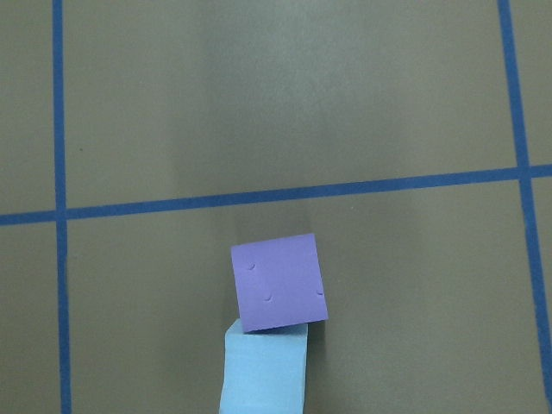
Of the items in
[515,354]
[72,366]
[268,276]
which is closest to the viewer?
[268,276]

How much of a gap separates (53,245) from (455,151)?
0.391 metres

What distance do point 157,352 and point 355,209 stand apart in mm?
225

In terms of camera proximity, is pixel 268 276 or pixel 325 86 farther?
pixel 325 86

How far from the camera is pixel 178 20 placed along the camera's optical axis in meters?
0.402

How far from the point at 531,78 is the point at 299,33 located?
22.1 centimetres

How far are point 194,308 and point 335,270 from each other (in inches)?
5.31

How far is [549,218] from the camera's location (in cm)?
35.2

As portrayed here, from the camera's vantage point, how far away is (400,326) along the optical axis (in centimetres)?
35.1

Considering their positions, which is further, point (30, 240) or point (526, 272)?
point (30, 240)

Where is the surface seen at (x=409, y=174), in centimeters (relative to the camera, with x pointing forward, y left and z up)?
(36.6, -12.3, 2.8)

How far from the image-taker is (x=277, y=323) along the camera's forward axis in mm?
284

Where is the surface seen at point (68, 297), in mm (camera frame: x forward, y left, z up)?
(377, 197, -87)

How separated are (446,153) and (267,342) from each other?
0.234 metres

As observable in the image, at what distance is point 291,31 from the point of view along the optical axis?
0.391 meters

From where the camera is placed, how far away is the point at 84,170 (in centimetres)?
39.2

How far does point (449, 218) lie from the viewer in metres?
0.359

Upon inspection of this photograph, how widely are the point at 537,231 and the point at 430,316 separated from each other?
0.121m

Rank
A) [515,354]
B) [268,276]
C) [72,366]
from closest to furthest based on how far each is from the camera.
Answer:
[268,276], [515,354], [72,366]

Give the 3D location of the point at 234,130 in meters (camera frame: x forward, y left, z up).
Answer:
(0.385, 0.041, 0.072)

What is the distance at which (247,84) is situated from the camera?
0.389 m

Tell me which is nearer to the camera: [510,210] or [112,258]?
[510,210]

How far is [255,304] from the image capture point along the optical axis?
289 mm
